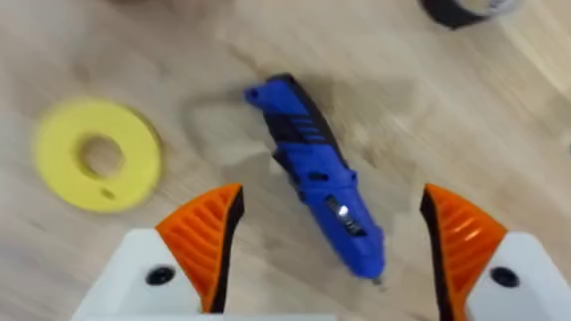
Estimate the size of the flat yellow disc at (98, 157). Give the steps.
True size ≈ 8.9 cm
Endpoints: (98, 100), (98, 210)
Size in the image = 210 - 100 = 110 px
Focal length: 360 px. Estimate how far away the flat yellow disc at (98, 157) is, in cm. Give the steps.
Distance = focal length · true size / size in the image = 360 · 8.9 / 110 = 29.1 cm
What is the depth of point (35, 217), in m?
0.30
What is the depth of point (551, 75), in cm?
37.7
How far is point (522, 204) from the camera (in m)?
0.41
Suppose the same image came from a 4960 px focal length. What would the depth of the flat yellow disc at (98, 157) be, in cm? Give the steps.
Distance = focal length · true size / size in the image = 4960 · 8.9 / 110 = 401.3 cm
